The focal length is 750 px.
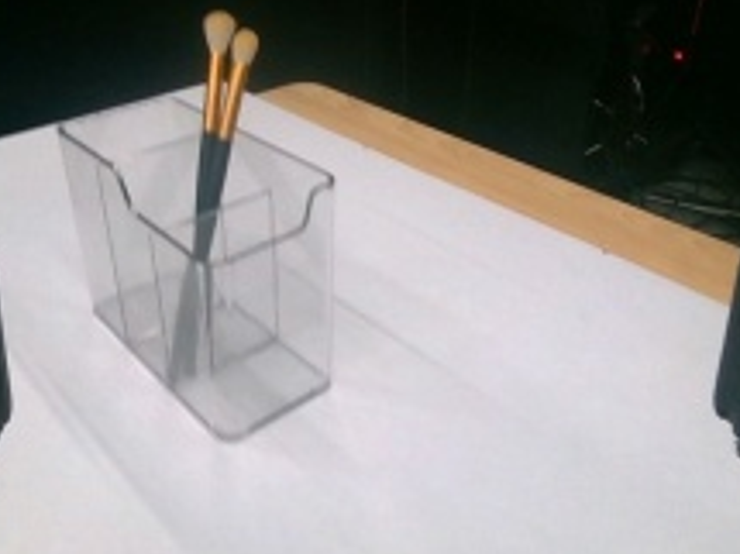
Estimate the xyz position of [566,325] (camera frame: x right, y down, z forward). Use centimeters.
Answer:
(9.6, 2.3, 38.3)

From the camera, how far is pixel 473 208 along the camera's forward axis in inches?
19.05

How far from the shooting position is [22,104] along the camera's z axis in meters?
1.19

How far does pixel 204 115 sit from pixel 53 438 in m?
0.15

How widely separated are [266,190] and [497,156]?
32.4cm

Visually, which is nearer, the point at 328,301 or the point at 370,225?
the point at 328,301

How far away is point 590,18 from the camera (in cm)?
155.4

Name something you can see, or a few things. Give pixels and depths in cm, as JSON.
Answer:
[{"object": "holder", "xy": [204, 270], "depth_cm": 25.9}]

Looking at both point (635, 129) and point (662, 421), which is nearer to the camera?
point (662, 421)

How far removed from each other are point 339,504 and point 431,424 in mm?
57

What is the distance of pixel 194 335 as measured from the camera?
11.17 inches

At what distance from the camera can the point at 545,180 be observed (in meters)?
0.56

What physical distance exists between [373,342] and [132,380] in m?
0.11

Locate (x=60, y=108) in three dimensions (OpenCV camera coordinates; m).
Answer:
(-0.540, -0.294, 1.240)

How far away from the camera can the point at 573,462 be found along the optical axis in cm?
30.7

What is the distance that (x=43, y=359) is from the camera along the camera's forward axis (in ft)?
1.12

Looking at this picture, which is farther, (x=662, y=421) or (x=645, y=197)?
(x=645, y=197)

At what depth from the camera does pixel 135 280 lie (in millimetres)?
309
